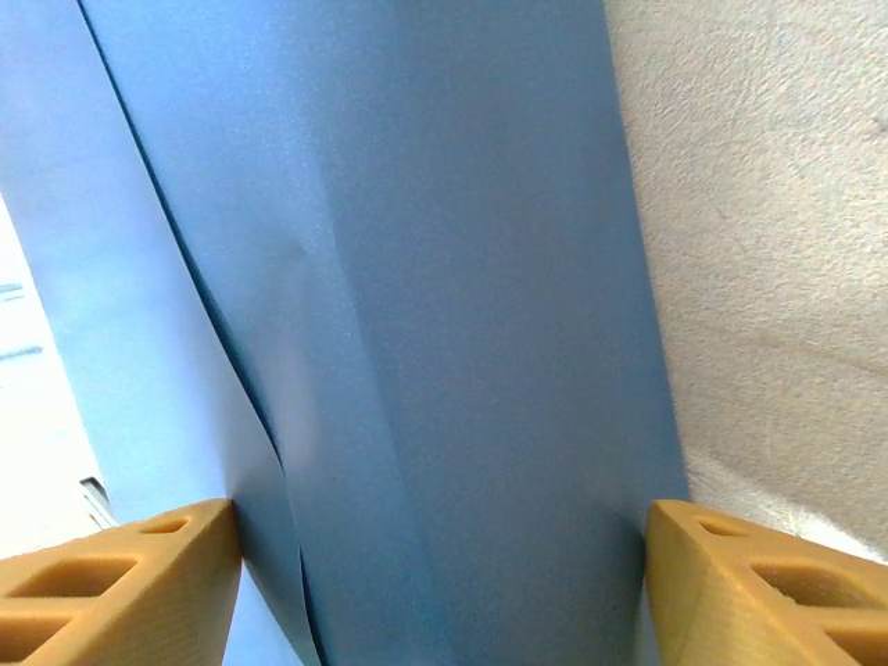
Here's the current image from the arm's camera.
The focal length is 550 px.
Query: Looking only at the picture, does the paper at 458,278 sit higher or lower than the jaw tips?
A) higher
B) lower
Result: A)
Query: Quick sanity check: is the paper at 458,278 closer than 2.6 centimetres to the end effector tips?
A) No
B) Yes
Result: A)
